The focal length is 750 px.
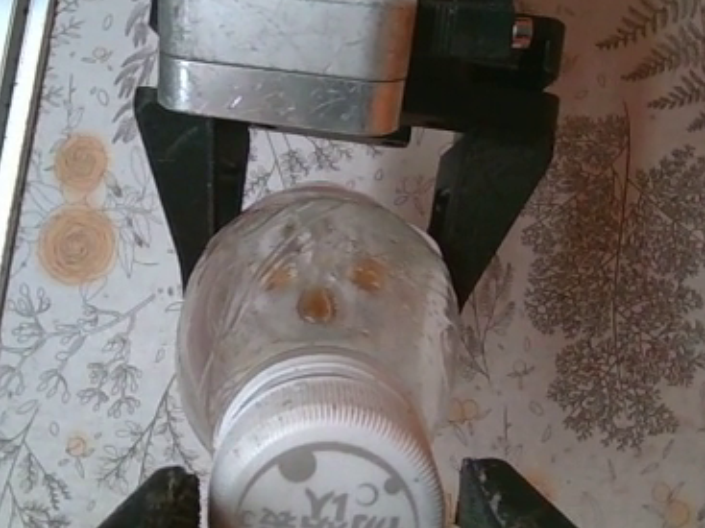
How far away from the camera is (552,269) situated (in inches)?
13.86

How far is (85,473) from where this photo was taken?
0.347m

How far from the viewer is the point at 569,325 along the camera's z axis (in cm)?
34.9

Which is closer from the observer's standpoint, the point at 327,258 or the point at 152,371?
the point at 327,258

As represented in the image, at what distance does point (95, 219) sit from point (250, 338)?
9.79 inches

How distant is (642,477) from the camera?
0.342 meters

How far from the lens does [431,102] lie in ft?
0.583

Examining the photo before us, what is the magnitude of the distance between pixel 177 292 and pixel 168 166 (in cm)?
17.8

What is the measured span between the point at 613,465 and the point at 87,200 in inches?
10.85

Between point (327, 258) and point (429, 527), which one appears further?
point (327, 258)

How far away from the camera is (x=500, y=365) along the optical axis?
348 millimetres

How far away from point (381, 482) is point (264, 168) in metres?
0.282

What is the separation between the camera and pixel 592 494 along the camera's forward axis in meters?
0.342

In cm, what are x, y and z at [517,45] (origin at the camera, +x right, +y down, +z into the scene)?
(2.8, -3.7, 12.6)

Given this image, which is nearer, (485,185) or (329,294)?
(329,294)

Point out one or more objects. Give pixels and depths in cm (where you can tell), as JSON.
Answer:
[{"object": "clear bottle", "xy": [312, 310]}, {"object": "whitish ribbed bottle cap", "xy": [319, 519], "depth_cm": 9.1}]

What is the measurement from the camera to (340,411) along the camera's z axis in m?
0.092

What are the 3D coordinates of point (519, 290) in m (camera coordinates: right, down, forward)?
(0.077, 0.012, 0.351)
